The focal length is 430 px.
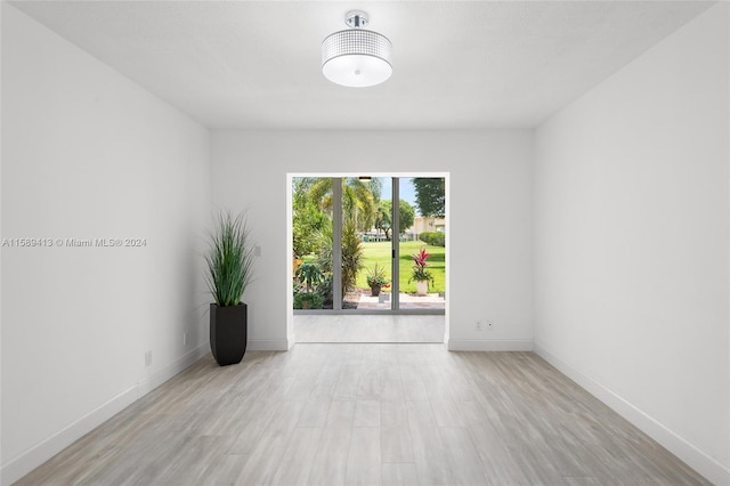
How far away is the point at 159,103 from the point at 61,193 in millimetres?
1529

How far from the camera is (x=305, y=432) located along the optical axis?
114 inches

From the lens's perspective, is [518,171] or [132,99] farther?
[518,171]

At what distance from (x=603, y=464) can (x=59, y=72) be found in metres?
4.09

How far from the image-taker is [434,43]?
2.81 meters

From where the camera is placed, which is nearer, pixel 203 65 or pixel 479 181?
pixel 203 65

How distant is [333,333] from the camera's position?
595cm

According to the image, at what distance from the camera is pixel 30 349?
245cm

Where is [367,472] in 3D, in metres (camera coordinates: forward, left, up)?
(2.41, -0.02, -1.30)

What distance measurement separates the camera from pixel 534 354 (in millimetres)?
4879

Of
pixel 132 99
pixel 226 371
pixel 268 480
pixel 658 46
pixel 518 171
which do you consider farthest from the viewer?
pixel 518 171

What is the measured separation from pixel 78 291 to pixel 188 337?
1.75 m

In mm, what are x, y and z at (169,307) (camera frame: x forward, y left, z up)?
(4066, 1869, -616)

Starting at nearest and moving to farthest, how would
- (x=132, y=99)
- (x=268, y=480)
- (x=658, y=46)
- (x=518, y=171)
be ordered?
(x=268, y=480)
(x=658, y=46)
(x=132, y=99)
(x=518, y=171)

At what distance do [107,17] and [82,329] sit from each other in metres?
1.98

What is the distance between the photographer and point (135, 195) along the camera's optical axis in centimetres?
351

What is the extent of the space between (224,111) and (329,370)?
282cm

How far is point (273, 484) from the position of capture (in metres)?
2.30

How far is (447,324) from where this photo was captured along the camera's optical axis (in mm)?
5160

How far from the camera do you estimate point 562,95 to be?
3.83m

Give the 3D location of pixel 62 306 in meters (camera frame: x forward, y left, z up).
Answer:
(2.70, 1.92, -0.40)

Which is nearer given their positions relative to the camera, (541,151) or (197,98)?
(197,98)

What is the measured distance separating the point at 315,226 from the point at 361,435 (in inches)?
192
